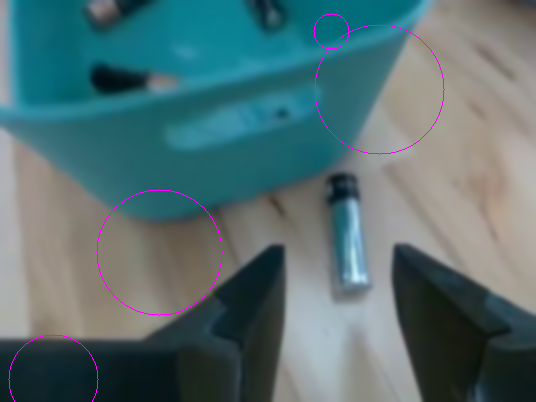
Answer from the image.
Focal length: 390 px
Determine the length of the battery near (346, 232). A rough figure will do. Probably 5 cm.
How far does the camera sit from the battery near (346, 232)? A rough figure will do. Depth: 15 cm.
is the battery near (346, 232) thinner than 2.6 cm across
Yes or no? Yes
